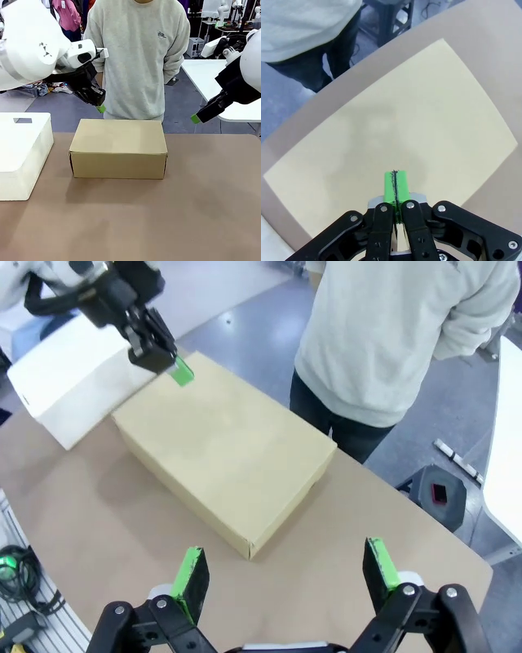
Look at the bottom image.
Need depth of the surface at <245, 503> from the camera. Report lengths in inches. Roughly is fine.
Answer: 16 in.
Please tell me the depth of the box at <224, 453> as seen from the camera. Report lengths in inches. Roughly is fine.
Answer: 18 in.
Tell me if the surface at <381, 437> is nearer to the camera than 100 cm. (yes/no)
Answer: Yes.
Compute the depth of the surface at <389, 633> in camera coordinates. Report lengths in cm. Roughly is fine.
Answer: 8 cm.
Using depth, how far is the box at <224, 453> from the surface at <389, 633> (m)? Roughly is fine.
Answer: 0.39 m.
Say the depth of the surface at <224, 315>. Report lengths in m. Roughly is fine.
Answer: 2.39 m.
